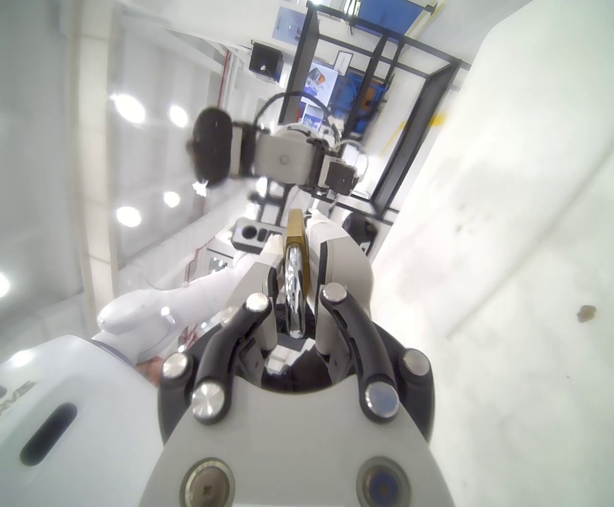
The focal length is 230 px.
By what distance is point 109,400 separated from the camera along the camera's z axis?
0.895 ft

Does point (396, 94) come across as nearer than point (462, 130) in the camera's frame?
No

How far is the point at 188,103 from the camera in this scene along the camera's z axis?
439.8 centimetres

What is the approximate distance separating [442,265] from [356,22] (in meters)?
1.28

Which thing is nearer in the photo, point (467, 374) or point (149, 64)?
point (467, 374)

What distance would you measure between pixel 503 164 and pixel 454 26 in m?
3.06

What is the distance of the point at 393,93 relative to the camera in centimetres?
360.1

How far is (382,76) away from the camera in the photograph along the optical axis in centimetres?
369.0

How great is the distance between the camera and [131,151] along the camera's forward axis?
3.74 m

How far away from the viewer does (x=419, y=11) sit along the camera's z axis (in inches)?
110.30

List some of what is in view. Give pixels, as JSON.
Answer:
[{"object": "lock", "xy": [295, 229]}, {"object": "mirror-bright steel shackle", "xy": [293, 283]}]

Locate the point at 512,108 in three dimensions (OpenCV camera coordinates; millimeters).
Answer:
(275, -182, 287)

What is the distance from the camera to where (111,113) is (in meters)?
3.21

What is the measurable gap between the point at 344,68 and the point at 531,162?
15.120 ft

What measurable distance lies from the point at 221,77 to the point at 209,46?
0.66 metres

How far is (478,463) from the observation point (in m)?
0.19

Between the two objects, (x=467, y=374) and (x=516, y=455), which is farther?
(x=467, y=374)

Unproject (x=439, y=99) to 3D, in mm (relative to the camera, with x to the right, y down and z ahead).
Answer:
(616, -672, 1029)
